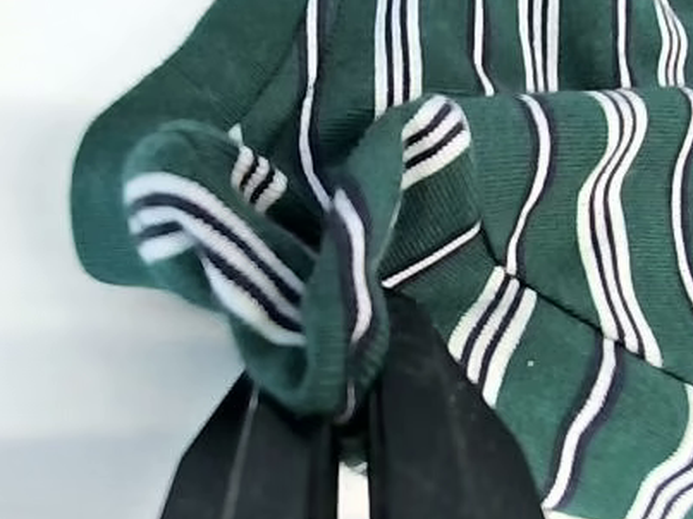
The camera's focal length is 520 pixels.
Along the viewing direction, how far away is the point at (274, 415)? 6.4 cm
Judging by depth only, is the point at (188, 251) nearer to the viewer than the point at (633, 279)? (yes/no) yes
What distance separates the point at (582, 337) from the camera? 11.0 cm
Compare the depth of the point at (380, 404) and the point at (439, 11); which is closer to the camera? the point at (380, 404)
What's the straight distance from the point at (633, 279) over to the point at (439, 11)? 7.5 cm
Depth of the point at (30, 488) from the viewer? 9.7 cm
